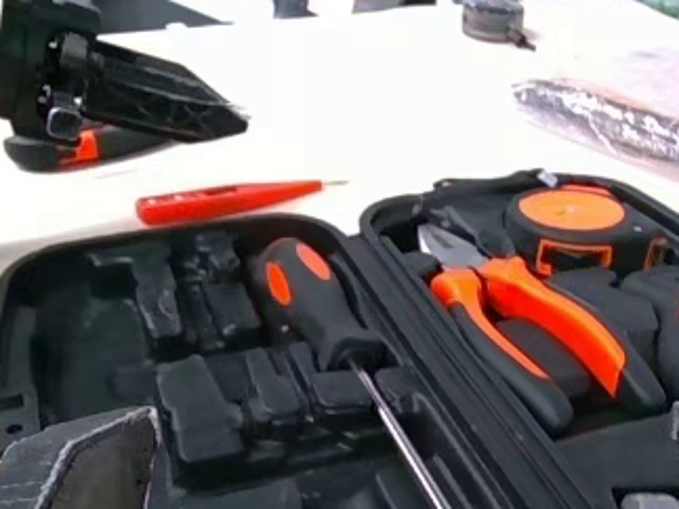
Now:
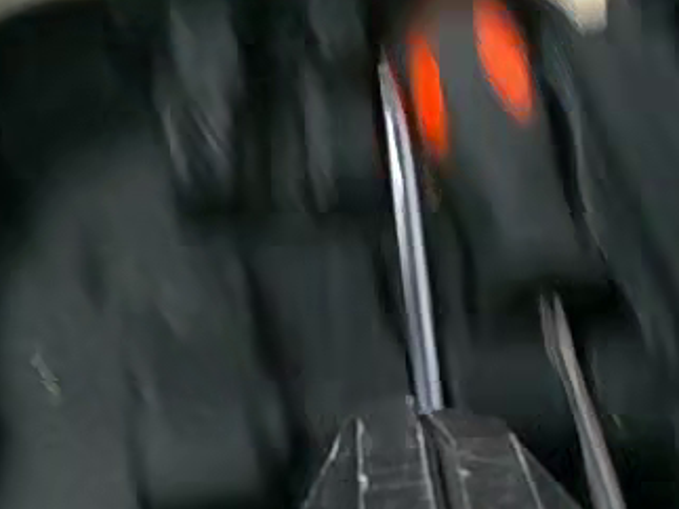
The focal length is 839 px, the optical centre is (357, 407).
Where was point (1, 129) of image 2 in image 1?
[37, 319]
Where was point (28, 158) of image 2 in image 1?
[53, 334]
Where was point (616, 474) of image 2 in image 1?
[400, 426]
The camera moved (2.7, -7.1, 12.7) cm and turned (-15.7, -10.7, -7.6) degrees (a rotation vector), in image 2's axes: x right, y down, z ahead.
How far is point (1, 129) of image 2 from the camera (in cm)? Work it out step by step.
Match in image 1: (37, 319)
Lens distortion: small
Corrected for the turn = (37, 319) rotated by (15.7, 10.7, 7.6) degrees = (220, 51)
Parallax in x = 220 - 1 = 219 px
Pixels from centre = 220 - 357 = -137 px
Depth = (focal length * move right - pixels from centre * move ahead) / parallax = (839 * 2.7 - (-137) * 12.7) / 219 = (2265.3 - (-1739.9)) / 219 = 4005.2 / 219 = 18.3 cm
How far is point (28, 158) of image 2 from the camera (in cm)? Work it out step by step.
Match in image 1: (53, 334)
Lens distortion: small
Corrected for the turn = (53, 334) rotated by (15.7, 10.7, 7.6) degrees = (235, 69)
Parallax in x = 235 - 28 = 207 px
Pixels from centre = 235 - 357 = -122 px
Depth = (focal length * move right - pixels from centre * move ahead) / parallax = (839 * 2.7 - (-122) * 12.7) / 207 = (2265.3 - (-1549.4)) / 207 = 3814.7 / 207 = 18.4 cm
